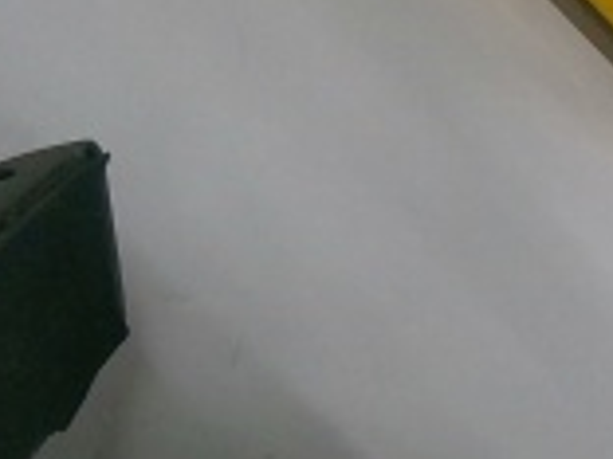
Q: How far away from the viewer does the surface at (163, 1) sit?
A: 13.7 cm.
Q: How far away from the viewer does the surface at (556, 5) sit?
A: 18.4 cm.
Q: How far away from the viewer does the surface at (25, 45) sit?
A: 12.3 cm.
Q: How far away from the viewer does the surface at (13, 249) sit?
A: 7.6 cm.
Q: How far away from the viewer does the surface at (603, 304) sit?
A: 15.2 cm.
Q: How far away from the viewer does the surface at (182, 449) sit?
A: 11.0 cm.
